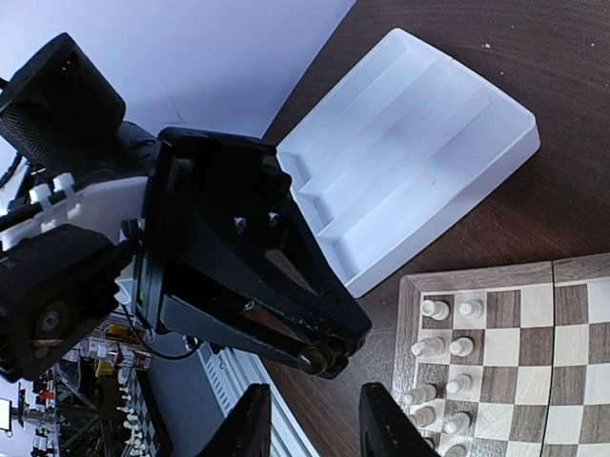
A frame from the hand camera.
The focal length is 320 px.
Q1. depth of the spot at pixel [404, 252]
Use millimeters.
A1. Depth: 310 mm.

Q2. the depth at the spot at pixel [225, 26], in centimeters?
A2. It's 53.1 cm away.

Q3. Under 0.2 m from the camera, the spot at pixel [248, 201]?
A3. yes

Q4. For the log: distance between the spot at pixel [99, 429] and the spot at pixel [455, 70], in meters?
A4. 3.912 m

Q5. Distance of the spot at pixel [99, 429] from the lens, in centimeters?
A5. 241.1 cm.

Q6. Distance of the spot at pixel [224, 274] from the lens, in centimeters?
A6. Close to 11.3 cm.

